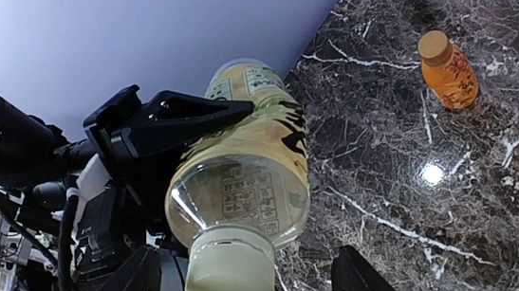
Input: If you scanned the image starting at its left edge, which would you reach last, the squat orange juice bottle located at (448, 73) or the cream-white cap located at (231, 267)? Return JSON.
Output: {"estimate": "the squat orange juice bottle"}
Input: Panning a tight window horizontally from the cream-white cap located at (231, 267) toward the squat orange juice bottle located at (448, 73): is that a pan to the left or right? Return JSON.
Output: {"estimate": "right"}
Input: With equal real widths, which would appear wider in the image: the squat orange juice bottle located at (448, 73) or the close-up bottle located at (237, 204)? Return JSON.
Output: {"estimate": "the close-up bottle"}
